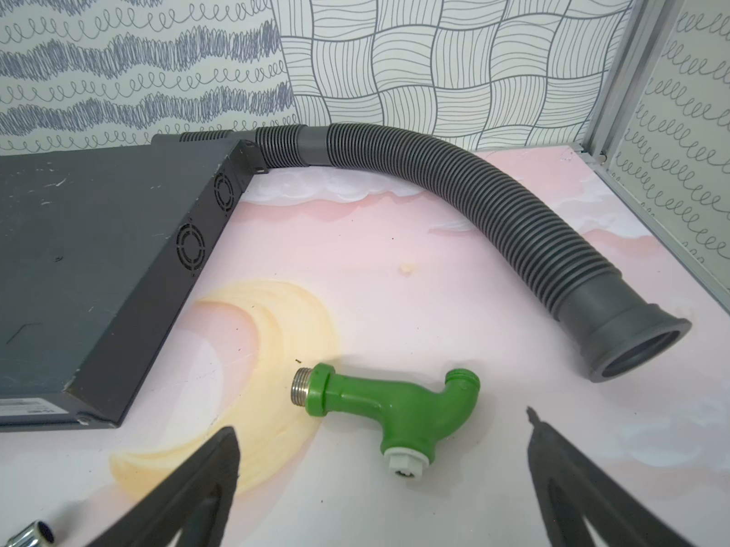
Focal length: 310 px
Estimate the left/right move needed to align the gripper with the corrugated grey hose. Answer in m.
right by 0.128

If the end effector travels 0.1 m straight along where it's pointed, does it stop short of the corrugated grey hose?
No.

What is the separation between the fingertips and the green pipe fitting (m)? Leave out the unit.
0.070

